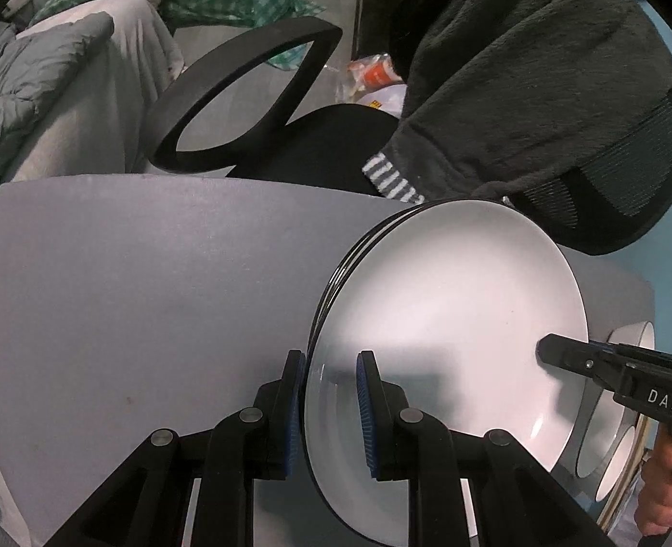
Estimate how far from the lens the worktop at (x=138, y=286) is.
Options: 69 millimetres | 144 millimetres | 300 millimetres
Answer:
144 millimetres
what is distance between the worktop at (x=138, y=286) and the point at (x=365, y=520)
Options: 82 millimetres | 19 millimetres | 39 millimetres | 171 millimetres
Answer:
171 millimetres
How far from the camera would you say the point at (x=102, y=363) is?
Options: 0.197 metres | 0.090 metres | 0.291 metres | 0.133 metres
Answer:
0.133 metres
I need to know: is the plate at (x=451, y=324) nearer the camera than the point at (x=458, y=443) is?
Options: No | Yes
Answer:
No
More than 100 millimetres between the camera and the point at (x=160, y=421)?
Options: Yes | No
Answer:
Yes
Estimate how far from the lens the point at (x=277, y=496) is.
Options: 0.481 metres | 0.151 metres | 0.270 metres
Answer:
0.151 metres
